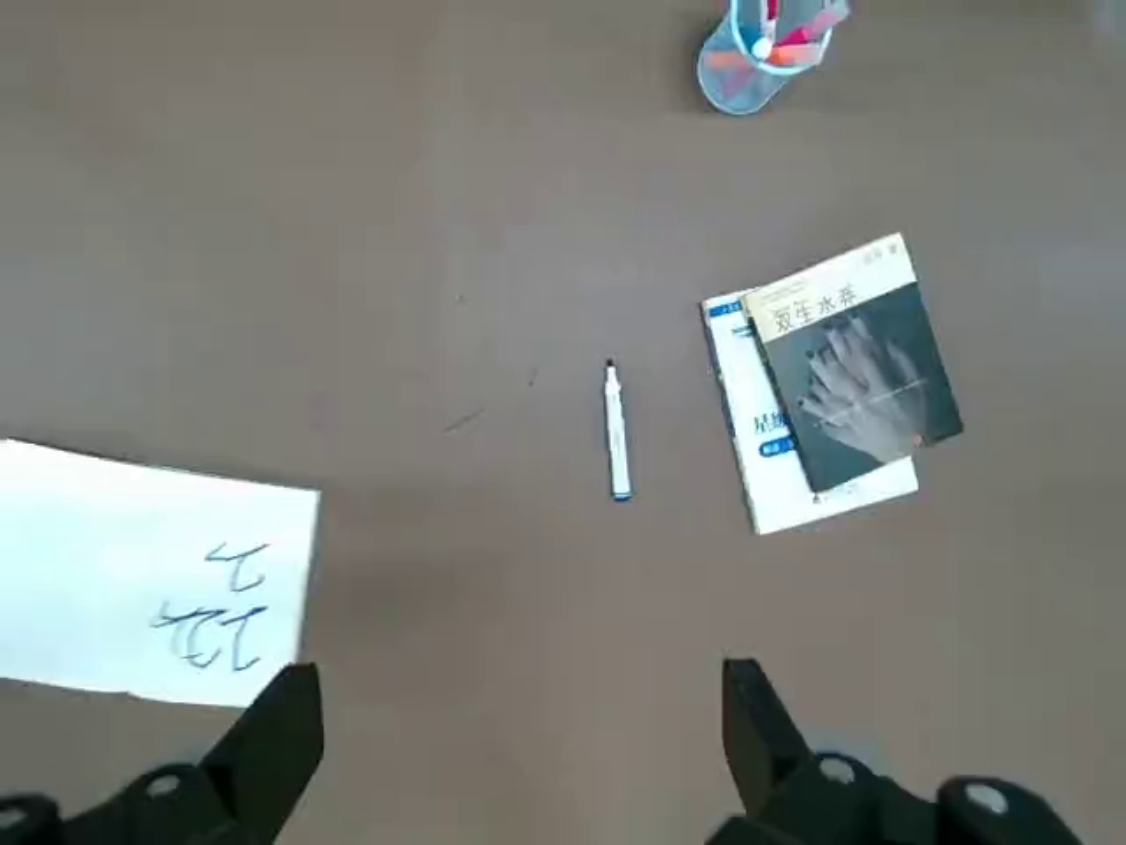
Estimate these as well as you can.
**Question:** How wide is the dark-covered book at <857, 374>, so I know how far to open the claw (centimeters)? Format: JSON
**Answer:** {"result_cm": 16.1}

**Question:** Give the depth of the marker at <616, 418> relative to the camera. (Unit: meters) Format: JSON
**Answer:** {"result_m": 0.660}

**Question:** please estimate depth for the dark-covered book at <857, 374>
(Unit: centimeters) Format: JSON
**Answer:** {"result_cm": 65.8}

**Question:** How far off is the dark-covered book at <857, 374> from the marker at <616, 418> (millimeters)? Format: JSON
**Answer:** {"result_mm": 238}

